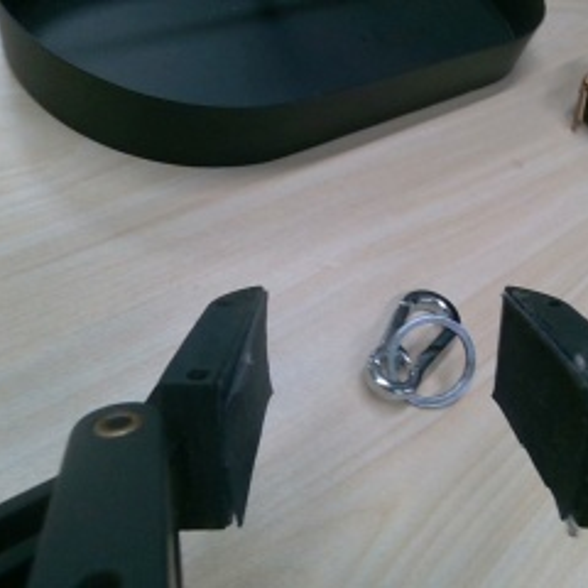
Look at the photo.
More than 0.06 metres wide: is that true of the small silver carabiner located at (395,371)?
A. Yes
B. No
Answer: B
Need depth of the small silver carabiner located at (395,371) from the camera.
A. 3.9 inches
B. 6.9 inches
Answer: B
